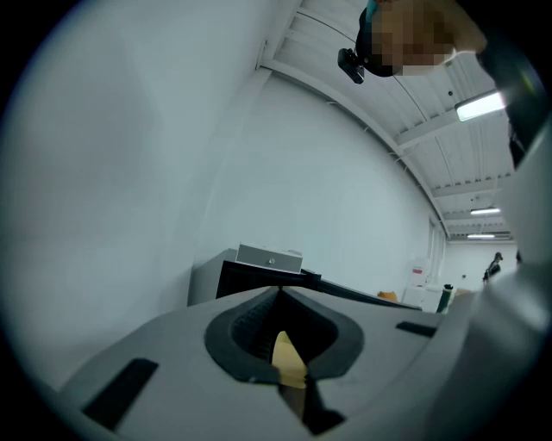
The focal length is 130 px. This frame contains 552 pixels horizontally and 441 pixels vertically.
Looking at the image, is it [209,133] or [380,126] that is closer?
[209,133]

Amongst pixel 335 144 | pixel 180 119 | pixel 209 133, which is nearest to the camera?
pixel 180 119

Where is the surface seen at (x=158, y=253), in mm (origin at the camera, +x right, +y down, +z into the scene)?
(-607, 173, 519)

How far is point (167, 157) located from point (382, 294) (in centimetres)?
230.2

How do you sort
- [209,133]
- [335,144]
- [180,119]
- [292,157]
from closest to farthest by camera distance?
[180,119] → [209,133] → [292,157] → [335,144]

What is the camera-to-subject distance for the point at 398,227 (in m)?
1.354

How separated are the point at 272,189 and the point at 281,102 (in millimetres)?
881

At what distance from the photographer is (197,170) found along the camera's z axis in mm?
673

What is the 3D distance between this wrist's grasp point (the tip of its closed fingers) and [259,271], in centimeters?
36.1

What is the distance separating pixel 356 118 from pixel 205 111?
1682mm

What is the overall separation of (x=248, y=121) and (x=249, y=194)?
589 mm

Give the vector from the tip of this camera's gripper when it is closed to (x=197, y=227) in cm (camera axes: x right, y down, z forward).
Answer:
(-44.6, -1.0, 53.9)

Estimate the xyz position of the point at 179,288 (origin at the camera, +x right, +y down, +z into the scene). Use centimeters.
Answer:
(-53.9, 38.4, 57.4)

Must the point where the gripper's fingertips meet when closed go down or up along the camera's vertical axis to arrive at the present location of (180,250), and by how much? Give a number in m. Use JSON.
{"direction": "down", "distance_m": 0.110}

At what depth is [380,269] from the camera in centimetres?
118.5

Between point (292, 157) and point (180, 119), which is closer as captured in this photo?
point (180, 119)

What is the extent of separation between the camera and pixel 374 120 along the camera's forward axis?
1.146 m

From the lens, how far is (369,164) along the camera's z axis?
4.048 feet

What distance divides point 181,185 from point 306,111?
1242mm

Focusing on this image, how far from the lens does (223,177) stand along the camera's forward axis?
0.749m

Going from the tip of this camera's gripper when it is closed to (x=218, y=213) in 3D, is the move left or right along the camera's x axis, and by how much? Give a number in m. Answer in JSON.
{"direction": "left", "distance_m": 0.350}

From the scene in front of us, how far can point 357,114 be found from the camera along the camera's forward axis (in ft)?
3.770

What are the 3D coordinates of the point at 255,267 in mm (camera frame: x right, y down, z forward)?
(-74, 166, 434)

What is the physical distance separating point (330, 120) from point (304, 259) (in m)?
1.397

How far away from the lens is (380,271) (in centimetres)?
118.3

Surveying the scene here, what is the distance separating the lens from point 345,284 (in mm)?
1005

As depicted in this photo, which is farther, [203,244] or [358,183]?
[358,183]
